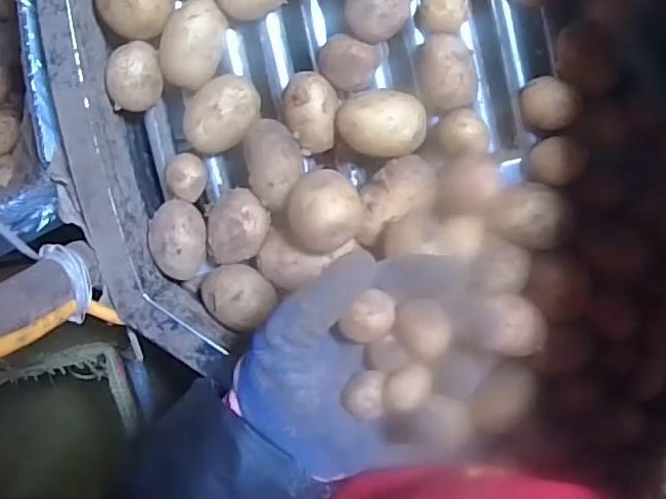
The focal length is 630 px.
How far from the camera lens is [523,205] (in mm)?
373

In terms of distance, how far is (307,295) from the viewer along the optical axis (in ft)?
0.963

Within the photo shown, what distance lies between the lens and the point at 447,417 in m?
0.439

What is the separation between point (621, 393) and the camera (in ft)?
1.374

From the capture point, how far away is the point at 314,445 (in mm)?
309

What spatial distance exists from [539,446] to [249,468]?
0.776ft

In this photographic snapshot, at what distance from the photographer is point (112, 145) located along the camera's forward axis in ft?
1.299

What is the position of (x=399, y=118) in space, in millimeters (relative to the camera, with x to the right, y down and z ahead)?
(38, -76, 362)

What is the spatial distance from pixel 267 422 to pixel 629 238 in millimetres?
255

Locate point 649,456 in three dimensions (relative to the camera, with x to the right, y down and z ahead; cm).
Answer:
(24.3, 17.1, 43.9)

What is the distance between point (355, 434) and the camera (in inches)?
12.63

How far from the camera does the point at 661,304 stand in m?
0.397

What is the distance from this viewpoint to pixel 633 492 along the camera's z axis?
446 mm

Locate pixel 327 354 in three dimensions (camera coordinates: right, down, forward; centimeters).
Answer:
(-0.4, 5.2, 31.8)
